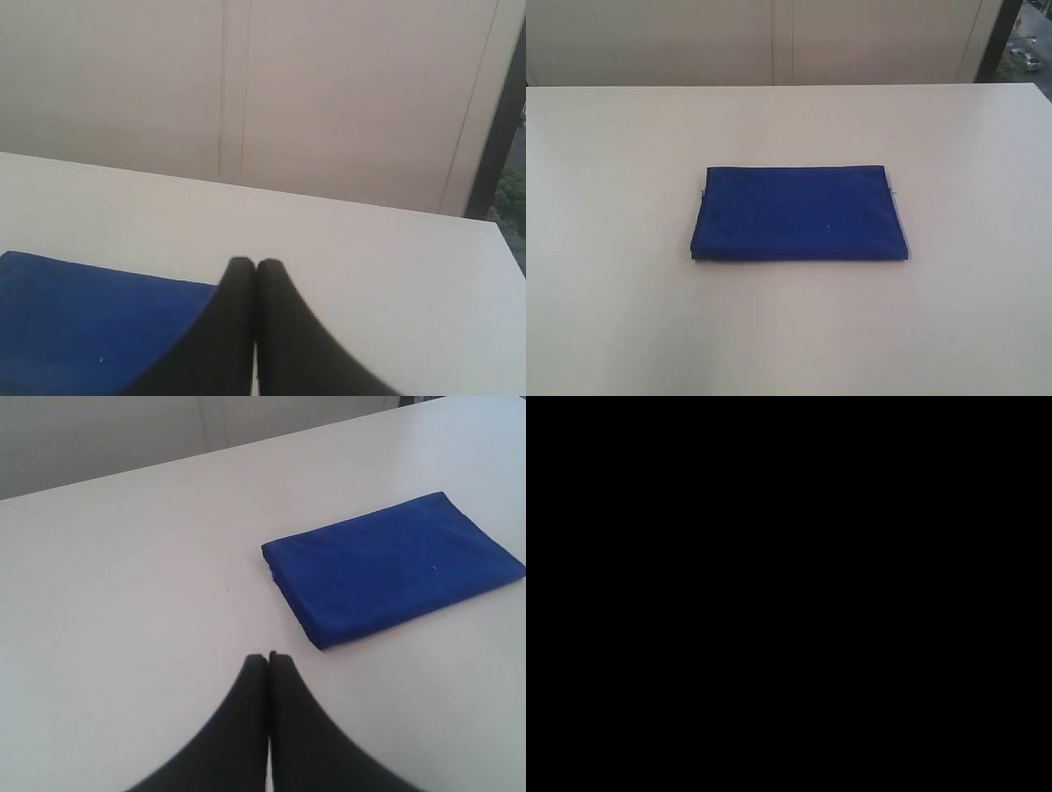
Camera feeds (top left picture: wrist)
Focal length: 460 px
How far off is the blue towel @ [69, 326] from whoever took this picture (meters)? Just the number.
0.499
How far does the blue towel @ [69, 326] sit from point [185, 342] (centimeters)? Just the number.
47.6
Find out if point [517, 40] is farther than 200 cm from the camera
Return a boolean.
False
